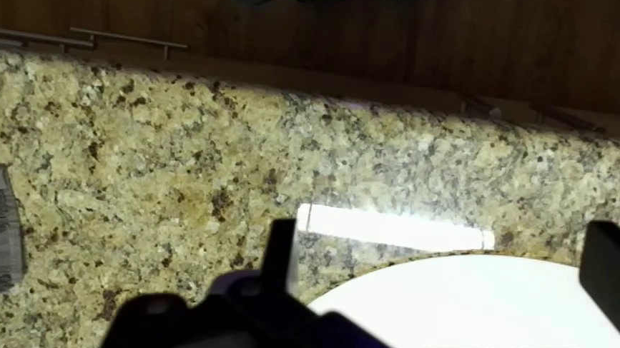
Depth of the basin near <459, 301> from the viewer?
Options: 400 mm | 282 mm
400 mm
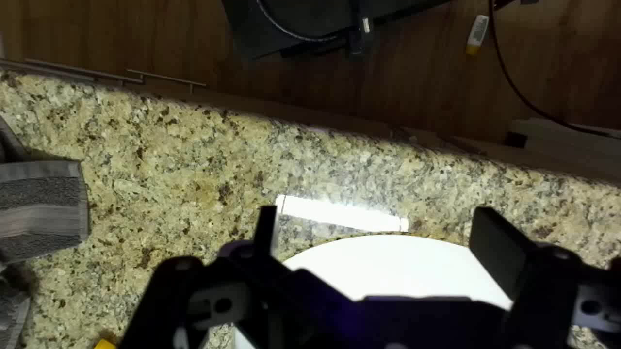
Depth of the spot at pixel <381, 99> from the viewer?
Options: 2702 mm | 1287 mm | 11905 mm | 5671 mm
1287 mm
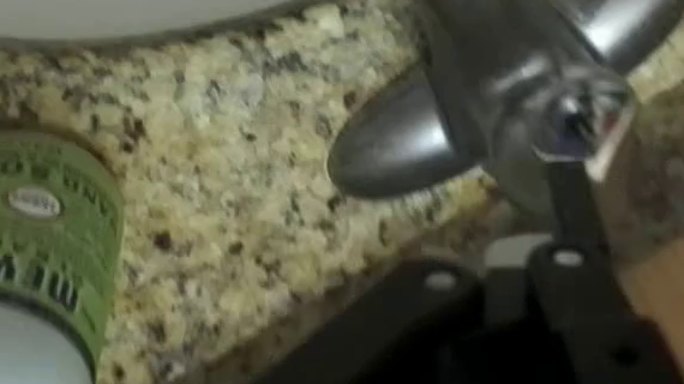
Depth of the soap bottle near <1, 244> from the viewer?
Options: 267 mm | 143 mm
267 mm
